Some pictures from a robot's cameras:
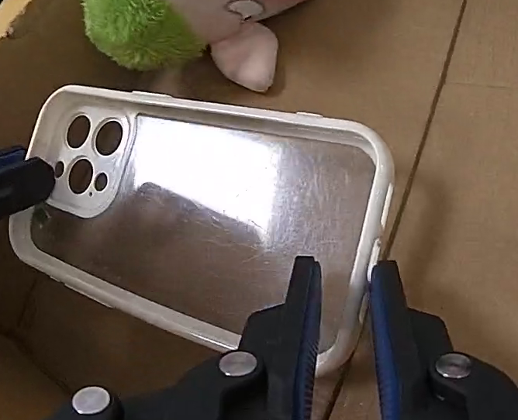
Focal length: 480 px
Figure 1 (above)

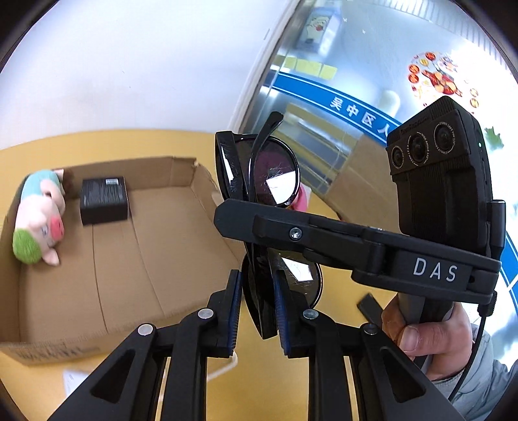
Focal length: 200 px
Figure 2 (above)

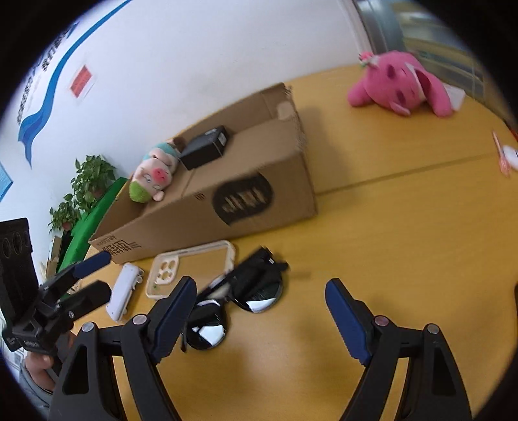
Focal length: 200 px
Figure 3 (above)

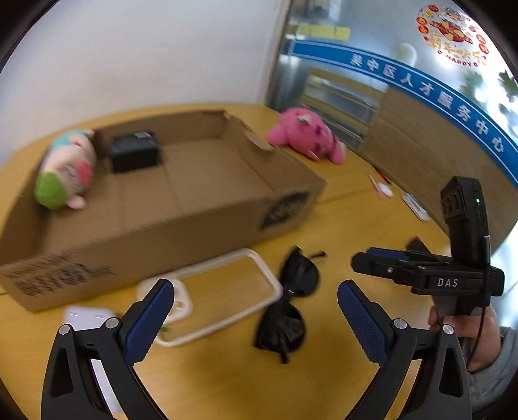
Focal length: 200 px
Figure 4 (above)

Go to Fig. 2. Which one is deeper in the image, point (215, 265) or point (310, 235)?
point (215, 265)
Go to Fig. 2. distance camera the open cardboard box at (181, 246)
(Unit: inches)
13.3 inches
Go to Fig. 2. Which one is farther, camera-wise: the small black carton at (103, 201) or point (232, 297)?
the small black carton at (103, 201)
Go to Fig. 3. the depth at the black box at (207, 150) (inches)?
16.0 inches
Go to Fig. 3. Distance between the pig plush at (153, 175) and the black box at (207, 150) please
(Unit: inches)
5.5 inches
